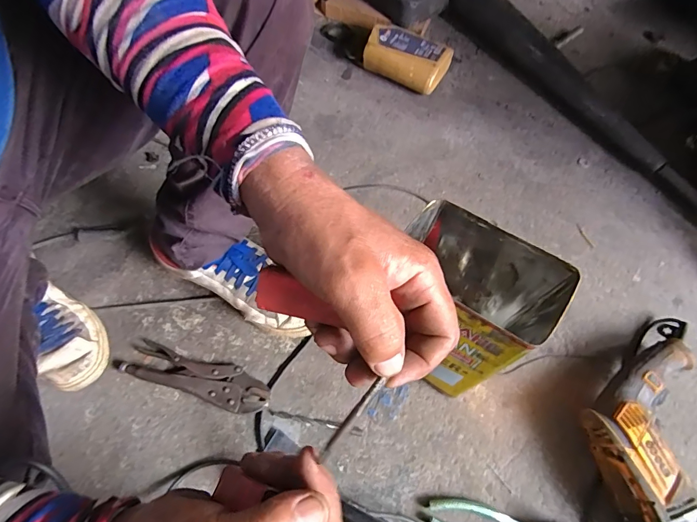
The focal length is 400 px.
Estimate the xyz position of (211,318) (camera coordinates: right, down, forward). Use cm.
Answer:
(-21.5, 9.0, 62.8)

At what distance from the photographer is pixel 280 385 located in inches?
22.83

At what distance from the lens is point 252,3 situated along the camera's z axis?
28.8 centimetres

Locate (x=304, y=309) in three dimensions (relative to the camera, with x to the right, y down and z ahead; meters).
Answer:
(-0.025, 0.027, 0.226)

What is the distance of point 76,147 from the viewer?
1.232 ft

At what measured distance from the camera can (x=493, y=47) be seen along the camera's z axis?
3.141 ft

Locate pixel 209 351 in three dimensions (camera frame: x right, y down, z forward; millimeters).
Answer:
(-210, 137, 605)

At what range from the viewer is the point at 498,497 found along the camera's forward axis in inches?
21.27

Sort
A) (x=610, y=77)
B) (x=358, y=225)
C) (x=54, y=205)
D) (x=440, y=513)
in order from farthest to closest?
1. (x=610, y=77)
2. (x=54, y=205)
3. (x=440, y=513)
4. (x=358, y=225)

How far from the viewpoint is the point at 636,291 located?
68.7 centimetres

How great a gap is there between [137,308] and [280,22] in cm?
50.0

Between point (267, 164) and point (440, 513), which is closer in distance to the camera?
point (267, 164)

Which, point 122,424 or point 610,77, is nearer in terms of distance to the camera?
point 122,424

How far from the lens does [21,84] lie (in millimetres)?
328

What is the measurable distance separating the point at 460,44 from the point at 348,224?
0.986 meters

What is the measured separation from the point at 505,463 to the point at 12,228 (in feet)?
2.104

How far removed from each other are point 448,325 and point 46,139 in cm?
38.0

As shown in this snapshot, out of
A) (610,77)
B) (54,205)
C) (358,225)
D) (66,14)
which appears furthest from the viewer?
(610,77)

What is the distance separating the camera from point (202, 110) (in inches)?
8.59

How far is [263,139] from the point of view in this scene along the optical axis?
8.10 inches

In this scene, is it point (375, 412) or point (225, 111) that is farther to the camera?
point (375, 412)

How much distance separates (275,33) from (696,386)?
2.518 feet

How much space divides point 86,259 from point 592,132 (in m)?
0.992
